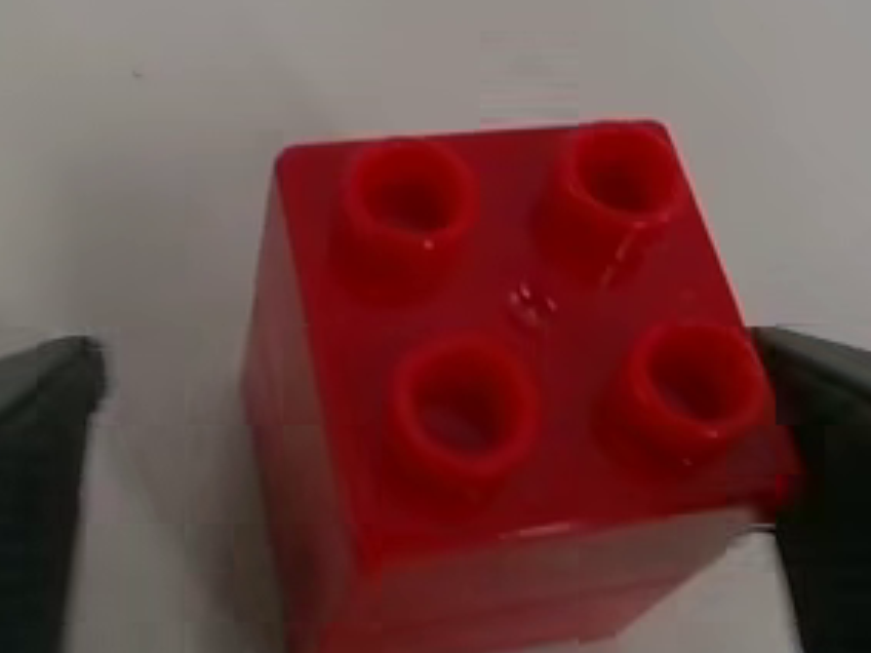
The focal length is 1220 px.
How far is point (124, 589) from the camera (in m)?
0.10
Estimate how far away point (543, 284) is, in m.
0.09
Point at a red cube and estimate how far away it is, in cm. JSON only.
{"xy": [509, 398], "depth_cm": 7.9}
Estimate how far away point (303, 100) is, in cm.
13.5
